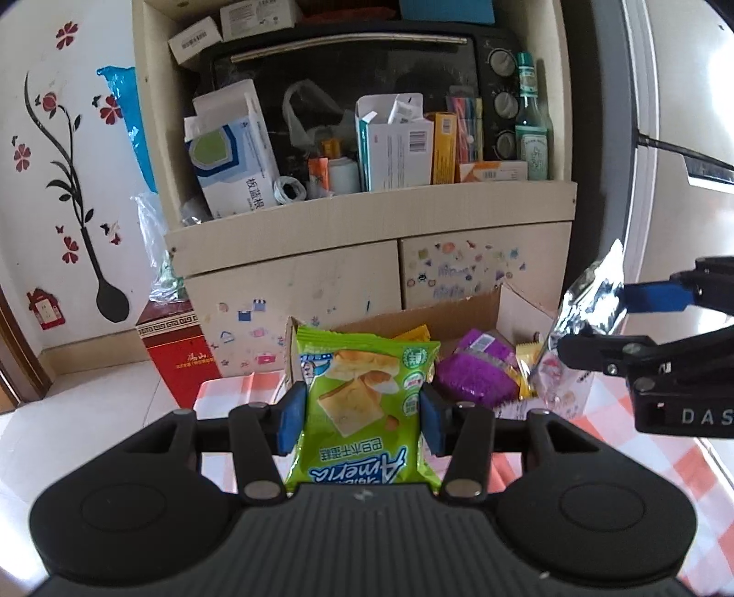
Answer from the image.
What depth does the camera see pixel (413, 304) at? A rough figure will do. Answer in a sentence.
The distance from the camera to pixel (413, 304) is 44 centimeters.
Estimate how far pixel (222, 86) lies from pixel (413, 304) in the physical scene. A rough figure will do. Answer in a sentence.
Between pixel (413, 304) and pixel (222, 86), the distance is 38 centimeters.
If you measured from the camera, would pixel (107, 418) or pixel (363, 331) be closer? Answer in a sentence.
Comparing pixel (107, 418) and pixel (363, 331), the smaller distance from the camera belongs to pixel (363, 331).
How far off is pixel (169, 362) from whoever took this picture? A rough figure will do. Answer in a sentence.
Judging by eye, pixel (169, 362) is 62 centimeters from the camera.
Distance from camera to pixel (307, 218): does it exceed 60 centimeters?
No.
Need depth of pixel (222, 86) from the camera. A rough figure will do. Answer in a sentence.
The range from the camera to pixel (222, 86) is 34 centimeters.
